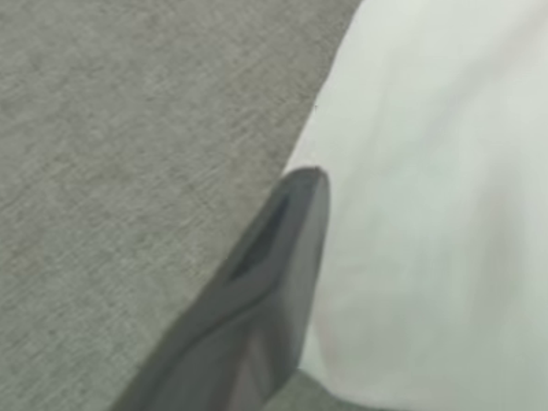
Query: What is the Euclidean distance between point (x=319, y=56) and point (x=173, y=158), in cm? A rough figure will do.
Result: Approximately 4 cm.
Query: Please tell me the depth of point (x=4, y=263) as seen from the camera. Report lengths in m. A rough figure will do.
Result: Approximately 0.18 m.
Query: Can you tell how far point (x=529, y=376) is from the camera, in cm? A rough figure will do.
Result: Approximately 15 cm.
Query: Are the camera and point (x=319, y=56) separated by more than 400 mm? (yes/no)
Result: No.
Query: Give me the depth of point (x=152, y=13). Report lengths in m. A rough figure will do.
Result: Approximately 0.19 m.
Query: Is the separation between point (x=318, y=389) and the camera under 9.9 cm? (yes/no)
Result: No.
